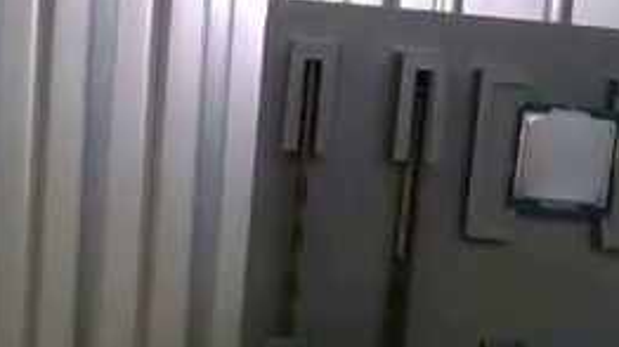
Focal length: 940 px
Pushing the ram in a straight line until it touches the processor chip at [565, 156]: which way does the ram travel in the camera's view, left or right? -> right
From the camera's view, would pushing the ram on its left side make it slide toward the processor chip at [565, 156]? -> yes
